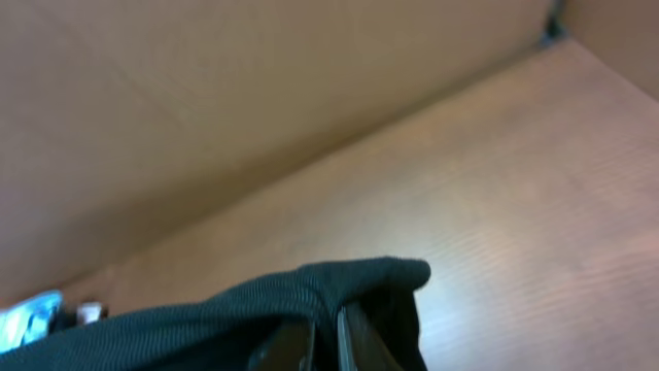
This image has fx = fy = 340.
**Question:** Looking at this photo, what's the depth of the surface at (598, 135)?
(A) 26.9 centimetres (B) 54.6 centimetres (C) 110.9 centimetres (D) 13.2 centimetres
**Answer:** (B) 54.6 centimetres

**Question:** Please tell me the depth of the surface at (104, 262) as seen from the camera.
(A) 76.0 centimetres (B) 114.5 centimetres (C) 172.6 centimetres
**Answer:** (A) 76.0 centimetres

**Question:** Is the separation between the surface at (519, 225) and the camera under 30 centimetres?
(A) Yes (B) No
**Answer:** (B) No

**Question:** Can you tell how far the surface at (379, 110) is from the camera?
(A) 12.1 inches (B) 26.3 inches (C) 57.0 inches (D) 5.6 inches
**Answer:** (B) 26.3 inches

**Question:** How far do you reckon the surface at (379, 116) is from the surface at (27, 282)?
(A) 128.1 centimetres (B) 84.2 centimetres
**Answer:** (B) 84.2 centimetres

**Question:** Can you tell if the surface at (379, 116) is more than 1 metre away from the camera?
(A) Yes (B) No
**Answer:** (B) No

